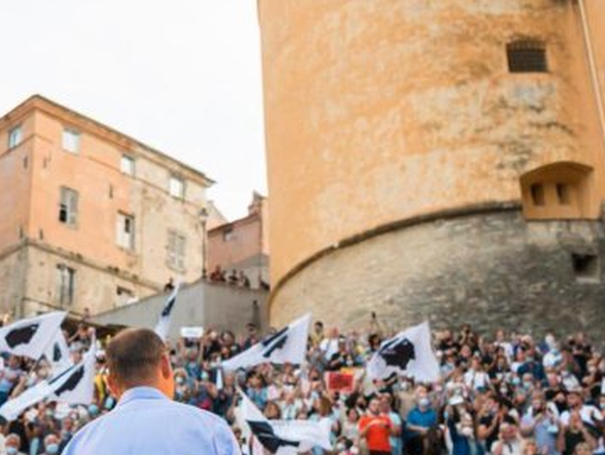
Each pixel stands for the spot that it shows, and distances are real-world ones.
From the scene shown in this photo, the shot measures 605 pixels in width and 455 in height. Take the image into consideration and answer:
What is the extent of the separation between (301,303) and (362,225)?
343cm

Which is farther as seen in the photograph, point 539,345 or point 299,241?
point 299,241

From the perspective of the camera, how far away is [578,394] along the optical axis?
1667 cm

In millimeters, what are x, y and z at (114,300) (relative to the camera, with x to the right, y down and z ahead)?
(-8643, 3323, 43707)

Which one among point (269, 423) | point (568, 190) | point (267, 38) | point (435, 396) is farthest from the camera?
point (267, 38)

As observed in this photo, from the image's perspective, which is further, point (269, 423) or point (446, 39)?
point (446, 39)

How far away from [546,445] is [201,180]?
37212 mm

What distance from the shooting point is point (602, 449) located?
14659 mm

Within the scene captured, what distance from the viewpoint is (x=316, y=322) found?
2896 cm

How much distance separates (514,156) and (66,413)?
16286 mm

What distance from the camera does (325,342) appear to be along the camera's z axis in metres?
21.9

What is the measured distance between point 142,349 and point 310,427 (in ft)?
32.4

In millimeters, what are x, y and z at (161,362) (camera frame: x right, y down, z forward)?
(-477, 459, 3234)

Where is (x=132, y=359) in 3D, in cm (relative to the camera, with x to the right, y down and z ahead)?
(-57, 44, 320)

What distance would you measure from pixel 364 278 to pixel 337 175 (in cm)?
351

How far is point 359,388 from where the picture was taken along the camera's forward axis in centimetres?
1848

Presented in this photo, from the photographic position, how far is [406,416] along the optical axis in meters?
15.6

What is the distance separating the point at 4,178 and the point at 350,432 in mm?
32329

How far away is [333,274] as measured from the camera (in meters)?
29.1

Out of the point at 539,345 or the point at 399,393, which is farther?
the point at 539,345

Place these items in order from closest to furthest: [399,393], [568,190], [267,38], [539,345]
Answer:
[399,393], [539,345], [568,190], [267,38]

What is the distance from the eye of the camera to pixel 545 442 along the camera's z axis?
48.0 feet

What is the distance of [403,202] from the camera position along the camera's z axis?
28064mm
